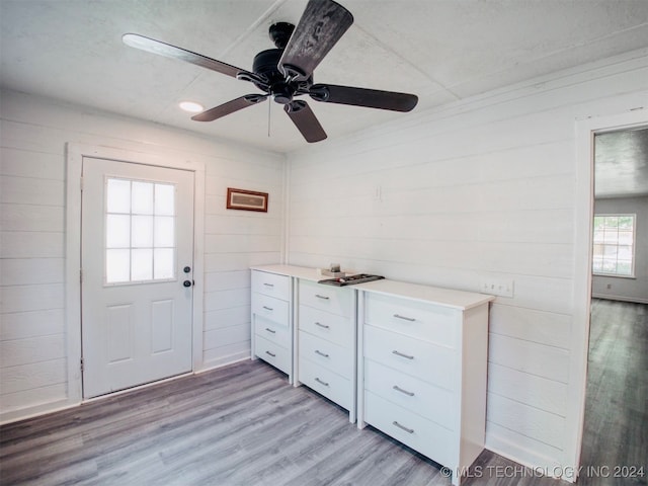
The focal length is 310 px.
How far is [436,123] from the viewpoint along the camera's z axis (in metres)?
2.33

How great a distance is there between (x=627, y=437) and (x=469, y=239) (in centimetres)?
169

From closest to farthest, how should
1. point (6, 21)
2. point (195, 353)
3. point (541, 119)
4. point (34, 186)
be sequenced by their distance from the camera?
point (6, 21), point (541, 119), point (34, 186), point (195, 353)

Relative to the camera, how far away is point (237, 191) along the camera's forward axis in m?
3.29

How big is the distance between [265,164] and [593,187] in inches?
114

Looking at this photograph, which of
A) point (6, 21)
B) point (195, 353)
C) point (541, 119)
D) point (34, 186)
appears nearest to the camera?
point (6, 21)

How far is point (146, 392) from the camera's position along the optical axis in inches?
105

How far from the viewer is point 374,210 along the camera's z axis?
277cm

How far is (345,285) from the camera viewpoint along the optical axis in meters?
2.27

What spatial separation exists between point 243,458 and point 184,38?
2.39 metres

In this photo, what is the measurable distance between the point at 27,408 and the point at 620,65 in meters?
4.35

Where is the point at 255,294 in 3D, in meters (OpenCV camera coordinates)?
(-0.72, 0.54, 3.26)

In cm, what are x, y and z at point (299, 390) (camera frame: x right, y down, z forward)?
(-22, 130, 274)

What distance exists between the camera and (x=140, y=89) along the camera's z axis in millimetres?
2123

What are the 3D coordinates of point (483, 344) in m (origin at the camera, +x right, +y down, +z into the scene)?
(1.01, 0.64, 1.96)

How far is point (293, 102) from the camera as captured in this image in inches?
58.4

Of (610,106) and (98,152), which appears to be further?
(98,152)

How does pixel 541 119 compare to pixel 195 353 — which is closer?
pixel 541 119

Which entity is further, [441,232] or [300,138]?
[300,138]

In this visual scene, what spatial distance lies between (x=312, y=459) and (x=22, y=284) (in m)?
2.36

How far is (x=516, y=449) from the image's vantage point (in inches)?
75.5

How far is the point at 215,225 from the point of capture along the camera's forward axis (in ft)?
10.3

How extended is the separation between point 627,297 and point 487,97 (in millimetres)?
7705
